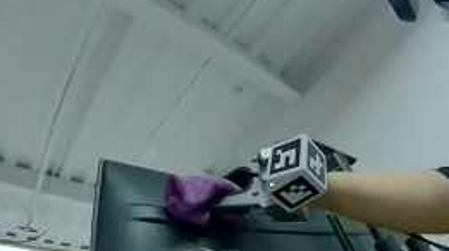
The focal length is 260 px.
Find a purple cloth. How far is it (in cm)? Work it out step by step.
Location: (190, 195)
Endpoints: (203, 176), (203, 224)
Span in pixels = 224 - 176 = 48 px
Actual span: about 7.7 cm
Distance = focal length * actual span / span in pixels = 260 * 7.7 / 48 = 41.7 cm
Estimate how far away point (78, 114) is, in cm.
176.8
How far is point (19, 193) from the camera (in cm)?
196.6
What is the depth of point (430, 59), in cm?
118.3
